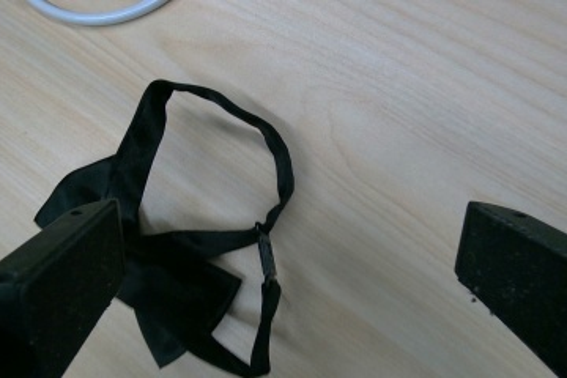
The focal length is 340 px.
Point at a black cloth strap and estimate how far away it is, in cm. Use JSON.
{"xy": [178, 290], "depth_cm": 14.6}
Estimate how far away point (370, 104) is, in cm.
15.0
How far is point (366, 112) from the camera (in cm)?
15.0
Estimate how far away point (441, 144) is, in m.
0.14
